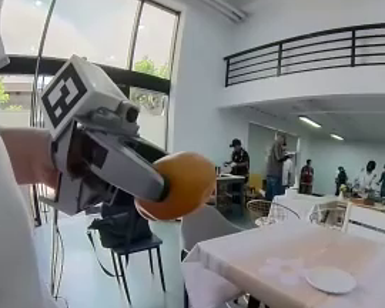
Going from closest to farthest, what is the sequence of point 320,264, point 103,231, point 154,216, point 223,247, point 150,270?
point 154,216 → point 320,264 → point 223,247 → point 103,231 → point 150,270

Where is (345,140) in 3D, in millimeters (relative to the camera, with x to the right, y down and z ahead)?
(3966, -586, 4884)

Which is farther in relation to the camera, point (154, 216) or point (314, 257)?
point (314, 257)

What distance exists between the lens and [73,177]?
0.239 m

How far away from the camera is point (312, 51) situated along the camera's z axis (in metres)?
3.723

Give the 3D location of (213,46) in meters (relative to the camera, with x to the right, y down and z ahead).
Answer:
(0.378, -2.641, 5.389)

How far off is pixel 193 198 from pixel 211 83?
5.510 metres

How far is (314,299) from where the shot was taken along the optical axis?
1.234 ft

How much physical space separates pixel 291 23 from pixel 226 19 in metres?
1.911

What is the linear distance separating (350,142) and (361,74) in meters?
2.650

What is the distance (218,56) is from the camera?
5493mm

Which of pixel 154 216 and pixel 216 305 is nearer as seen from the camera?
pixel 154 216

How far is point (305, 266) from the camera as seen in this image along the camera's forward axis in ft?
1.816

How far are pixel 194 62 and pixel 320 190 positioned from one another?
4546 millimetres

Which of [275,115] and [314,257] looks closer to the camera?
[314,257]

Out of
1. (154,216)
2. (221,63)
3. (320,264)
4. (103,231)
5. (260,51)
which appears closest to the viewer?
(154,216)

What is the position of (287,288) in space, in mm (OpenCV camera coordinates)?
(228, 345, 443)

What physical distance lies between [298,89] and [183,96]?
2.447m

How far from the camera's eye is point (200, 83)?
526.1 centimetres

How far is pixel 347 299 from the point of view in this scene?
34.6 centimetres

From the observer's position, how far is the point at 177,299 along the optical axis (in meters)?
1.472

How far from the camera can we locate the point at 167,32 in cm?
504.7

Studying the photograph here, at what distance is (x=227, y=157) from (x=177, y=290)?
14.444ft
